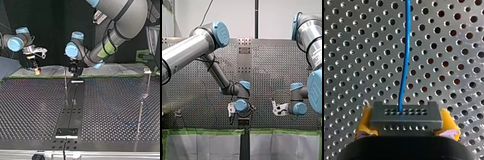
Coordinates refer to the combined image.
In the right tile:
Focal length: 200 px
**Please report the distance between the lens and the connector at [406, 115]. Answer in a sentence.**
Seen from the camera, the connector at [406, 115] lies at a depth of 116 mm.

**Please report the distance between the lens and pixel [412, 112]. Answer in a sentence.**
Seen from the camera, pixel [412, 112] lies at a depth of 119 mm.

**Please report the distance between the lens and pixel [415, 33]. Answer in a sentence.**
Seen from the camera, pixel [415, 33] lies at a depth of 265 mm.

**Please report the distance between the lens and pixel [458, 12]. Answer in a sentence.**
Seen from the camera, pixel [458, 12] lies at a depth of 251 mm.

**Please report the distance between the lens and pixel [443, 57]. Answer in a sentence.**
Seen from the camera, pixel [443, 57] lies at a depth of 265 mm.

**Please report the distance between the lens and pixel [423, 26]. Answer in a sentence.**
Seen from the camera, pixel [423, 26] lies at a depth of 264 mm.

